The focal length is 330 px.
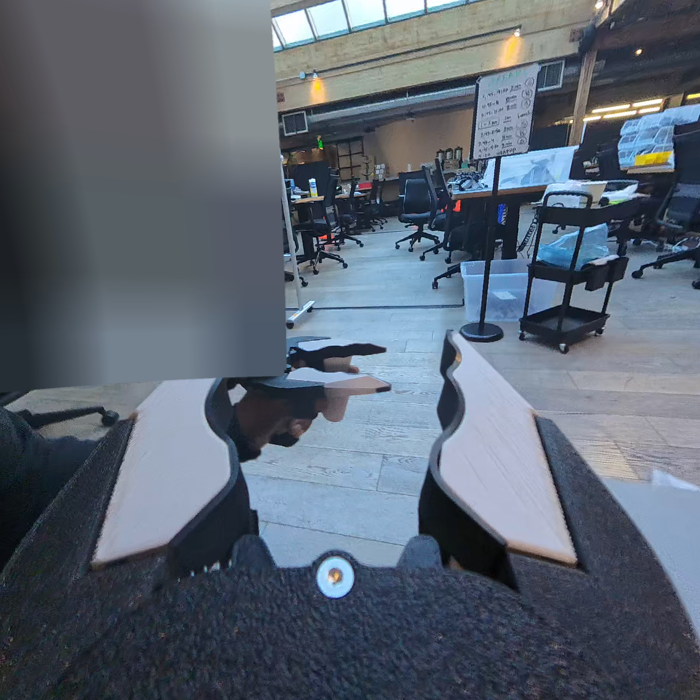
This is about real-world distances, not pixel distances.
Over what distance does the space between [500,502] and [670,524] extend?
17.8 centimetres

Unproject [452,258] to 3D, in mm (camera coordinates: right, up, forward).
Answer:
(1178, 1050, 3924)

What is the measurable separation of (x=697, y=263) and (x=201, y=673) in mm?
3558

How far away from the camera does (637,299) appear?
90.04 inches

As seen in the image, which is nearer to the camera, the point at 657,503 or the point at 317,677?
the point at 317,677

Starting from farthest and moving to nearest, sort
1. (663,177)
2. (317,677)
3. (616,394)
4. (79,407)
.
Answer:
(663,177) → (79,407) → (616,394) → (317,677)

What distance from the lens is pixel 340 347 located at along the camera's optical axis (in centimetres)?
38.3

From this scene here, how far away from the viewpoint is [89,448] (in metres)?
0.311

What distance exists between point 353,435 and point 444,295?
1.835 metres

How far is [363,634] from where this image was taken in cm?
4.4

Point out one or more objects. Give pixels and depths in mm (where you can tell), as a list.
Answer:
- clear tub (501, 286)
- whiteboard stand (491, 223): 1771 mm
- black cart (570, 264): 1639 mm

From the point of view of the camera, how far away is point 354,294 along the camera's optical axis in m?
3.071

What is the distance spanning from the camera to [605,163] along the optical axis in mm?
3331

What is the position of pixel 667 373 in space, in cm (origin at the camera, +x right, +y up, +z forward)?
(136.1, -10.3, 147.6)

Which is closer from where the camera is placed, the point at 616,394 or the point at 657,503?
the point at 657,503

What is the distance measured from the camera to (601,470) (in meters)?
1.027

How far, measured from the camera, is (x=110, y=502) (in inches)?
2.50

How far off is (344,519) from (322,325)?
5.349ft
